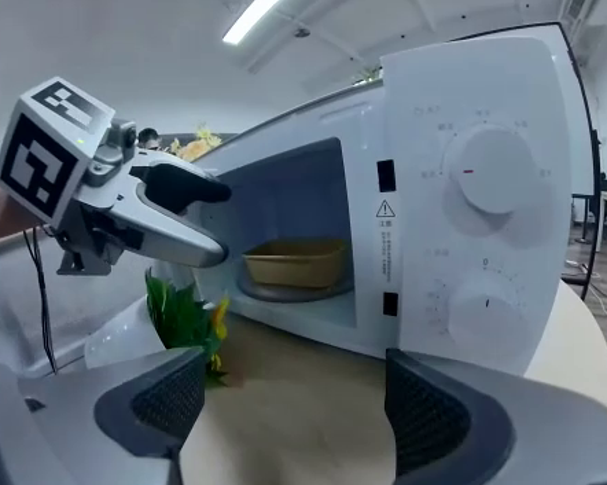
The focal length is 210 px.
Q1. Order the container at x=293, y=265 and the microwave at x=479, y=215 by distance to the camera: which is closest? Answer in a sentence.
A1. Comparing how far the container at x=293, y=265 and the microwave at x=479, y=215 are from the camera, the nearer is the microwave.

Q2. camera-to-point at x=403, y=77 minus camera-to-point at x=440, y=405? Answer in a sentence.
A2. Subtracting the depth of the point at x=440, y=405 from that of the point at x=403, y=77 gives 5.0 cm.

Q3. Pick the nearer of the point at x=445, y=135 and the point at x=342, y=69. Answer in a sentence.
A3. In the depth comparison of the point at x=445, y=135 and the point at x=342, y=69, the closer one is the point at x=445, y=135.

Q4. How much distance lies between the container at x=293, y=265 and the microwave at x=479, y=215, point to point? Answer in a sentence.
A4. The actual distance between the container at x=293, y=265 and the microwave at x=479, y=215 is close to 22.9 cm.

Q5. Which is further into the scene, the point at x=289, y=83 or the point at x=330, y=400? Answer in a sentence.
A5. Of the point at x=289, y=83 and the point at x=330, y=400, the one with the larger depth is the point at x=289, y=83.

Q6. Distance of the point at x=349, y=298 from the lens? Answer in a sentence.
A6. The depth of the point at x=349, y=298 is 24.9 cm.

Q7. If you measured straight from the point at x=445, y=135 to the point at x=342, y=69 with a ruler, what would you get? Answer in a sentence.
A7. The direct distance between the point at x=445, y=135 and the point at x=342, y=69 works out to 472.5 cm.

